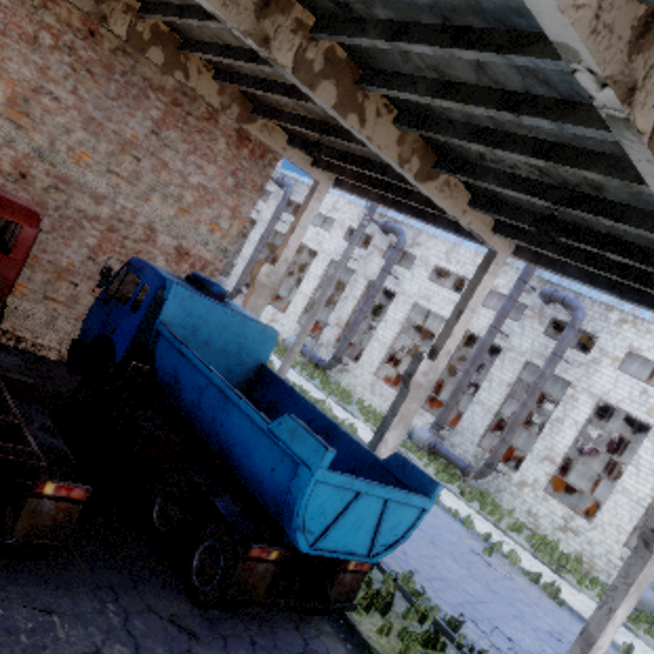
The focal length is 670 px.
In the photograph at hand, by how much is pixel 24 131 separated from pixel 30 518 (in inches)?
416

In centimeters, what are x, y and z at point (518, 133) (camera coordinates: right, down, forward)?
(274, -268, 970)

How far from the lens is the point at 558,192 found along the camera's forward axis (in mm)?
10401

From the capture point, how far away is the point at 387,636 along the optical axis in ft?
39.5

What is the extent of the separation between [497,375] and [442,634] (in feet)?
73.8

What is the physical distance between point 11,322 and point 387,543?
11462 mm

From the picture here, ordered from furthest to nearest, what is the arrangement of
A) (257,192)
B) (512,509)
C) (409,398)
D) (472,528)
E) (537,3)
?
(512,509) > (472,528) > (257,192) > (409,398) > (537,3)

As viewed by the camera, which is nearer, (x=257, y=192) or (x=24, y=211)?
(x=24, y=211)

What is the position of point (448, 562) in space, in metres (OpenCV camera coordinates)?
(3.56, 6.86, 18.64)

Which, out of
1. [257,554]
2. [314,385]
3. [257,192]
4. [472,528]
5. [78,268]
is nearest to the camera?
[257,554]

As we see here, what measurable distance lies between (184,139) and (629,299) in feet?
38.0

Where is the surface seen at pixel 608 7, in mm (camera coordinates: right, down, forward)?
(2054, -2278, 5011)

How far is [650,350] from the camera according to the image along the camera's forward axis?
97.0 feet

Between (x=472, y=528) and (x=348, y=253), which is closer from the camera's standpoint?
(x=472, y=528)

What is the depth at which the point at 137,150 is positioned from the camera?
17437 millimetres

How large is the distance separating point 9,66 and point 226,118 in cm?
508

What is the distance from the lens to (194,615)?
9.71 m

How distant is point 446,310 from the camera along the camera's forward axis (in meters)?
38.7

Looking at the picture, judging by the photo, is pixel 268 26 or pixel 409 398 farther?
pixel 409 398

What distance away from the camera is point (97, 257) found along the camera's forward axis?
700 inches

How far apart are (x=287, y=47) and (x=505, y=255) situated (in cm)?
667

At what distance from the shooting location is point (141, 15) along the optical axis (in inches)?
616

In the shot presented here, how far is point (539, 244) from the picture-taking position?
513 inches
